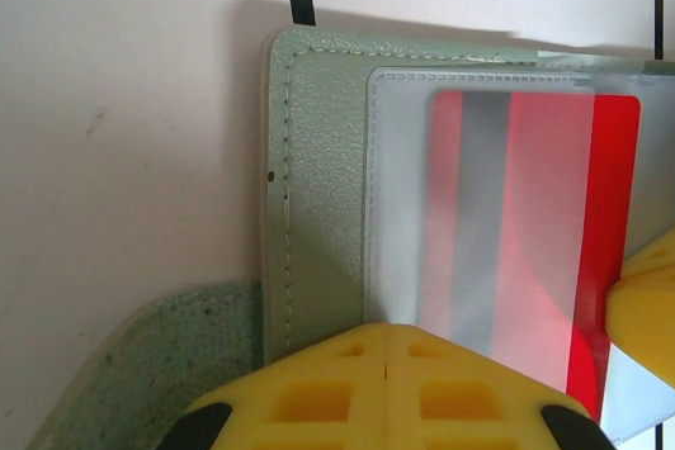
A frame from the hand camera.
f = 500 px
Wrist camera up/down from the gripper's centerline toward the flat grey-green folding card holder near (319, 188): Up.
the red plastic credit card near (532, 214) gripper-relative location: Right by 31 mm, up by 16 mm and forward by 21 mm.
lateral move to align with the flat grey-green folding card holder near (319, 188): Left by 11 mm.
